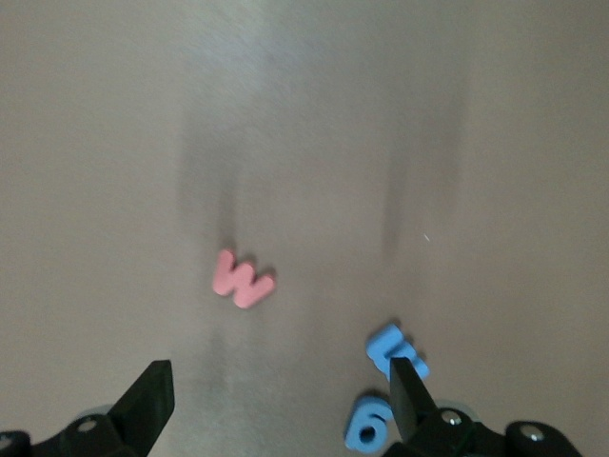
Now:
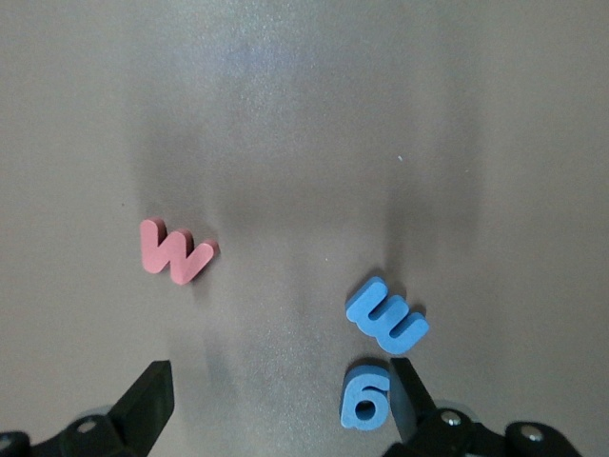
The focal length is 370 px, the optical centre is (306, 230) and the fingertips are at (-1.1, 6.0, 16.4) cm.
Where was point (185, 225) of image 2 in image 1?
[252, 260]
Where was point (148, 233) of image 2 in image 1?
[223, 261]
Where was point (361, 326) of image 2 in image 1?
[376, 362]
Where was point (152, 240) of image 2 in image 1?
[225, 267]
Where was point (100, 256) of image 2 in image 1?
[175, 273]
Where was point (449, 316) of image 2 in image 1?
[445, 365]
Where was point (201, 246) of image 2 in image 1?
[264, 278]
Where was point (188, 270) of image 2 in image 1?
[249, 297]
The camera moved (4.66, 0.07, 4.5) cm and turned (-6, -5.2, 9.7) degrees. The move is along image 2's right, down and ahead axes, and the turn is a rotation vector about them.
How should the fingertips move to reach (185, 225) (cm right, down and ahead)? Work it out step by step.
In image 1: (252, 260)
Lens distortion: small
With the camera's turn undone = (252, 260) rotated by (6, 5.2, -9.7) degrees = (288, 227)
Disparity in x = 288 - 185 = 103 px
Pixels from centre = 288 - 306 = -18 px
Depth = (focal length · move right - pixels from centre · move ahead) / disparity = (370 · 4.66 - (-18) · 4.5) / 103 = (1724.2 - (-81)) / 103 = 1805.2 / 103 = 17.5 cm
Right of the camera = (x - centre x) · depth / focal length = (185 - 306) · 17.5 / 370 = -5.7 cm
Down from the camera = (y - centre y) · depth / focal length = (225 - 230) · 17.5 / 370 = -0.2 cm
Offset = (right, down, depth) - fingertips = (-5.7, -0.2, 17.5) - (-1.1, 6.0, 16.4) = (-4.6, -6.2, 1.1) cm
Between the fingers? no
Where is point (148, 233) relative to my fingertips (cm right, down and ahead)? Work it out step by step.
In image 1: (223, 261)
Lens distortion: small
With the camera's turn undone = (223, 261) rotated by (6, 5.2, -9.7) degrees = (261, 233)
Disparity in x = 261 - 148 = 113 px
Pixels from centre = 261 - 306 = -45 px
Depth = (focal length · move right - pixels from centre · move ahead) / disparity = (370 · 4.66 - (-45) · 4.5) / 113 = (1724.2 - (-202.5)) / 113 = 1926.7 / 113 = 17.1 cm
Right of the camera = (x - centre x) · depth / focal length = (148 - 306) · 17.1 / 370 = -7.3 cm
Down from the camera = (y - centre y) · depth / focal length = (233 - 230) · 17.1 / 370 = 0.1 cm
Offset = (right, down, depth) - fingertips = (-7.3, 0.1, 17.1) - (-1.1, 6.0, 16.4) = (-6.2, -5.9, 0.7) cm
Between the fingers? no
